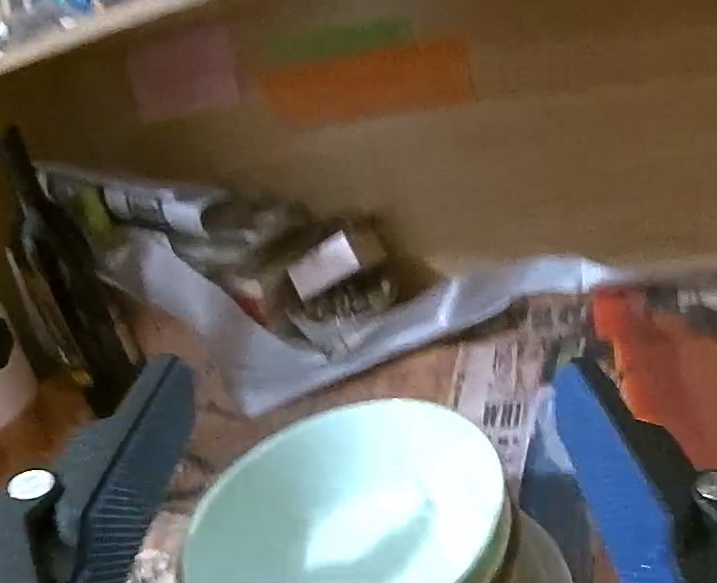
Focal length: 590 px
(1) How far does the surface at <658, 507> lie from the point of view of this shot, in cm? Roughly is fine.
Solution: Somewhere near 7 cm.
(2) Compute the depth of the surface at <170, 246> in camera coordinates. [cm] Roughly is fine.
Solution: Roughly 54 cm.
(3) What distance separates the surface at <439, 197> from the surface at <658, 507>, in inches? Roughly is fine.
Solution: Just about 20 in.
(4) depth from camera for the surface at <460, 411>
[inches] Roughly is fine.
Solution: It's about 18 in away.
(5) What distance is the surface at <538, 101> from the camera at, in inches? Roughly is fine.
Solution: I'd say 19 in.
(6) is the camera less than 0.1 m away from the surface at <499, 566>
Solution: No
